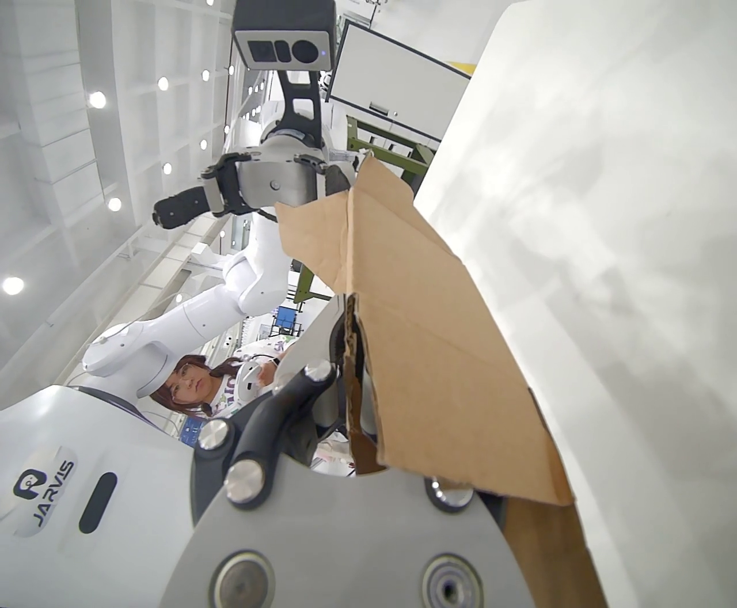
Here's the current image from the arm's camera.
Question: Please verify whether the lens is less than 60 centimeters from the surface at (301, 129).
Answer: Yes.

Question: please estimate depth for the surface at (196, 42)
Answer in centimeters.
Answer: 444

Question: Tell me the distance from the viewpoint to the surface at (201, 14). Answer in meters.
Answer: 4.29

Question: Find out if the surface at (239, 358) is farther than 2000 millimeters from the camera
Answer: No.

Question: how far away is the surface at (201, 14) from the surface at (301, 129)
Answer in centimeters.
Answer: 664

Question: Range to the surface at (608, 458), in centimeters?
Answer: 16

